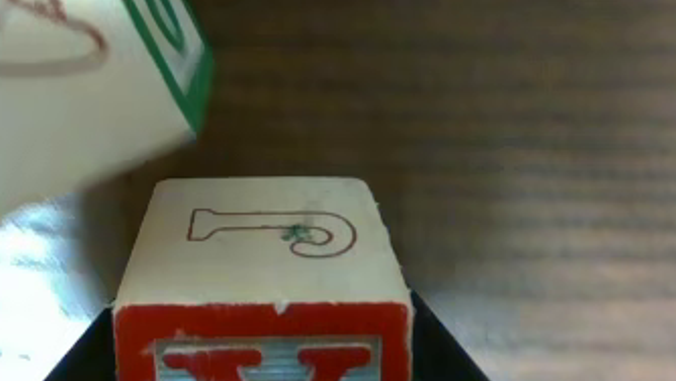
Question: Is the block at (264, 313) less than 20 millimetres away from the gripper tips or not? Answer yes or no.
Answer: No

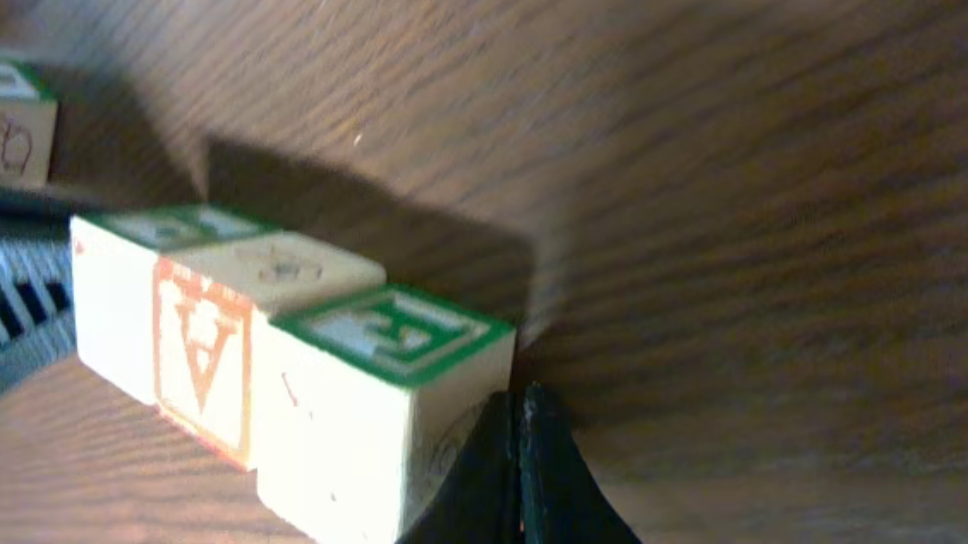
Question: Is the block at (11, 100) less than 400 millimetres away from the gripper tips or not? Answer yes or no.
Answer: Yes

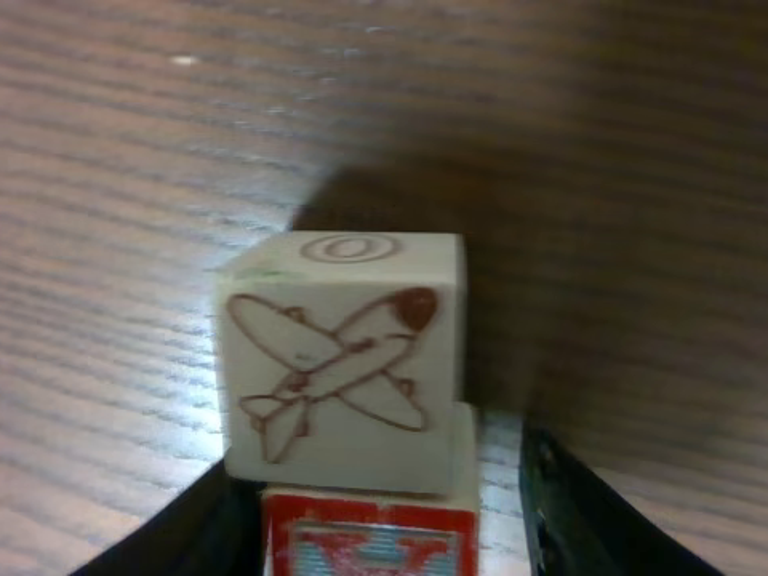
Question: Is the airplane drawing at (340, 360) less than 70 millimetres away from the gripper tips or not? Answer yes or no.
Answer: Yes

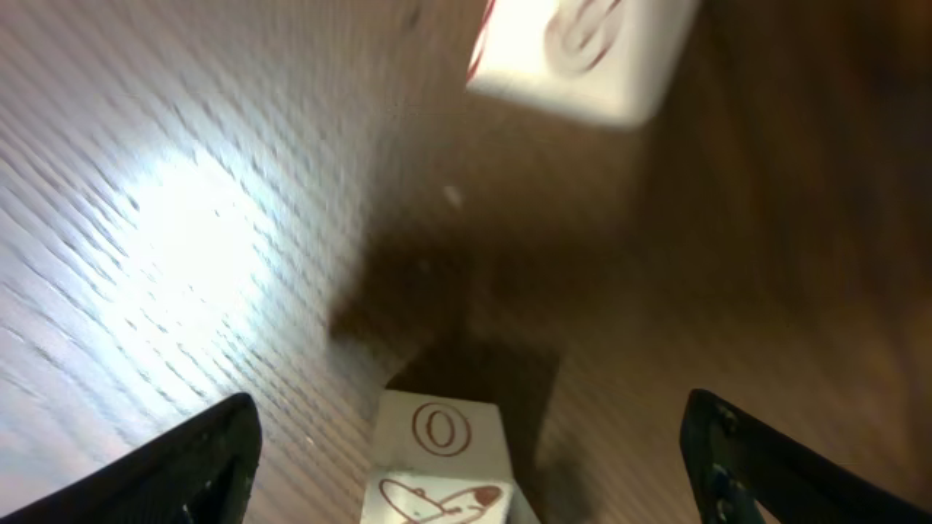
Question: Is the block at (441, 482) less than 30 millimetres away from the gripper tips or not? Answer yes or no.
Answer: Yes

